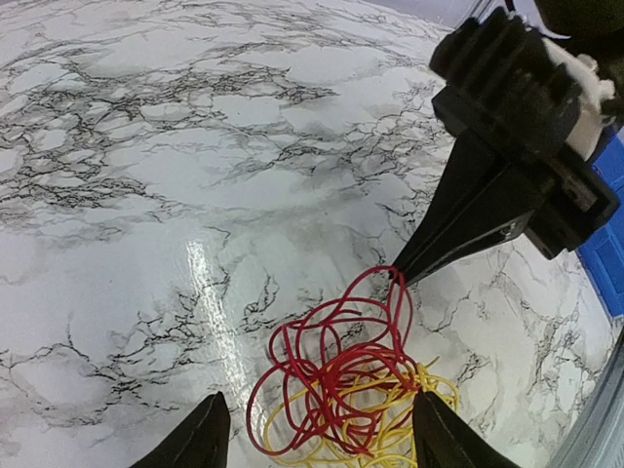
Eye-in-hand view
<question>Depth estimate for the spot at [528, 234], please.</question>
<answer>About 15.7 centimeters.</answer>
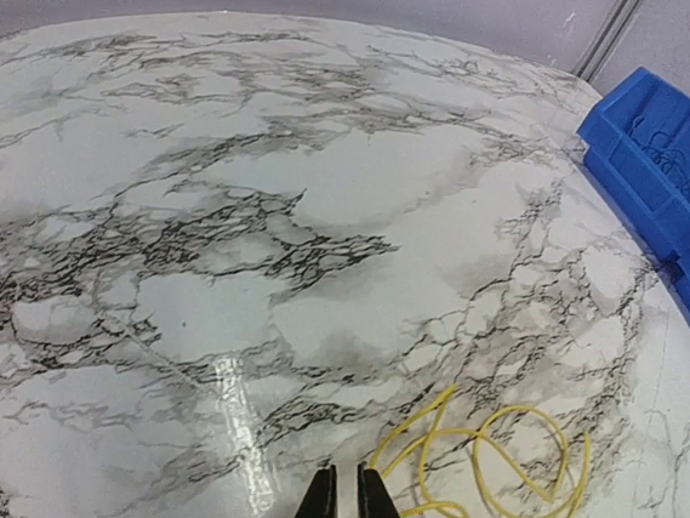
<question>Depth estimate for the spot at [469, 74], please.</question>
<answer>About 40.1 centimeters.</answer>
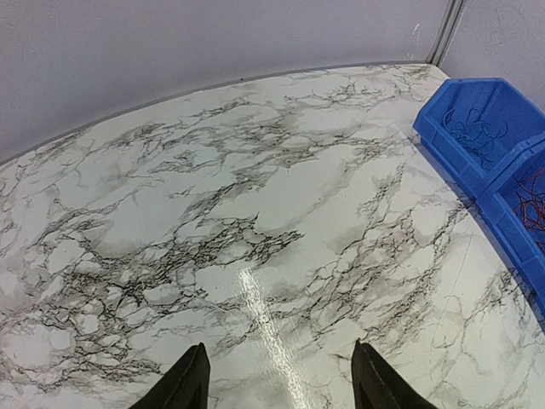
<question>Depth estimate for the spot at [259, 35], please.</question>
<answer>About 44.9 centimeters.</answer>
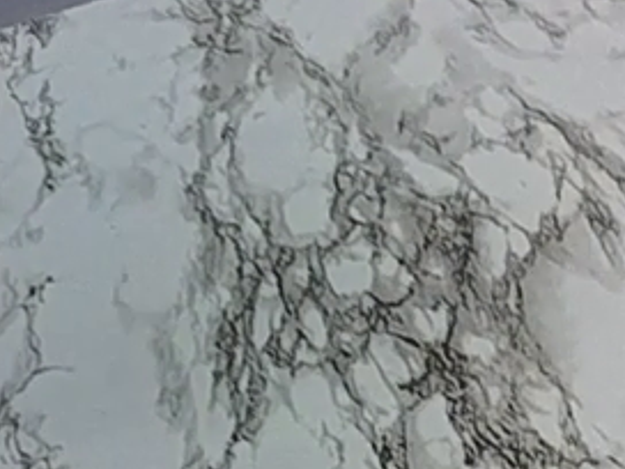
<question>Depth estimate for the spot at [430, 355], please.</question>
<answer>About 33.0 centimeters.</answer>
